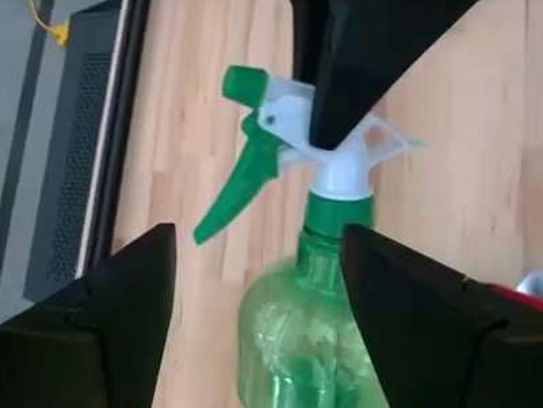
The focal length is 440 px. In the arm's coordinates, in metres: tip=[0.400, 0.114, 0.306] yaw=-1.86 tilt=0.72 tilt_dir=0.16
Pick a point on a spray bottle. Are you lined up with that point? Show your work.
Spray bottle: at (306, 316)
Spot straight below the gripper: (320, 269)
Error right in the picture ≈ -0.008 m
Error up in the picture ≈ -0.019 m
Picture right, in the arm's axes = (cos(yaw), sin(yaw)) = (cos(-1.86), sin(-1.86)) = (-0.285, -0.958)
Picture up, in the arm's axes = (-sin(yaw), cos(yaw)) = (0.958, -0.285)
Move = error right · picture right + error up · picture up = -0.008 · (-0.285, -0.958) + (-0.019) · (0.958, -0.285) = (-0.016, 0.013) m
Goal = tip + move = (0.400, 0.114) + (-0.016, 0.013) = (0.384, 0.127) m
Length of the move = √((-0.016)² + 0.013²) = 0.021 m
Lined up (within 0.02 m)? 0.021 ≥ 0.02, so no
